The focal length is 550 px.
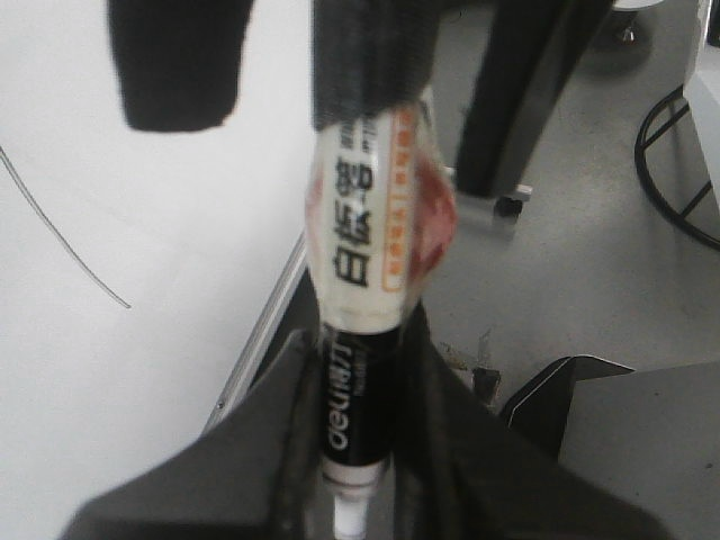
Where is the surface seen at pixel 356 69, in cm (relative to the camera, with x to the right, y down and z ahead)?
(-0.1, -2.4, 7.7)

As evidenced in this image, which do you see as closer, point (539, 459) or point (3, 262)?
point (539, 459)

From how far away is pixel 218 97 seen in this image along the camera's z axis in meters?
0.105

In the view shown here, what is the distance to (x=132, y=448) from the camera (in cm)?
34.2

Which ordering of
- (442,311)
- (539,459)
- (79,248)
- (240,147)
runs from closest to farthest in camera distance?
(539,459) → (79,248) → (240,147) → (442,311)

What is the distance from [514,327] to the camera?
1.137 meters

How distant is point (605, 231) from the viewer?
1227 mm

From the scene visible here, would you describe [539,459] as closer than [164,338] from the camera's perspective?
Yes

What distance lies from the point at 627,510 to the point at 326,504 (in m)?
0.060

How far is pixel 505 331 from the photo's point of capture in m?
1.133

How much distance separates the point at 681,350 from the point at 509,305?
0.330 m

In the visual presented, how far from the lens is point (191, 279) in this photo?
36.7cm

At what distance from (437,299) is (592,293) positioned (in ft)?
1.055

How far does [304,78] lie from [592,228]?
3.219ft

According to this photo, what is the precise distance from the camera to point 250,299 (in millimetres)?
399

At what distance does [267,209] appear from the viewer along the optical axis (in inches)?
16.14

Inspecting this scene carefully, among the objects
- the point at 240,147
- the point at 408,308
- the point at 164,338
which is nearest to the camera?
the point at 408,308

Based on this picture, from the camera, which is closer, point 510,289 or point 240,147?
point 240,147

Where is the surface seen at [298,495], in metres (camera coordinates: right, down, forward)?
(-0.008, 0.033, 0.072)

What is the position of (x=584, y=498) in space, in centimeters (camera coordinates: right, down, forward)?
(2.5, 2.8, 6.2)

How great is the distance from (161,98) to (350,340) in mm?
54

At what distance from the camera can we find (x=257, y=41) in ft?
1.312
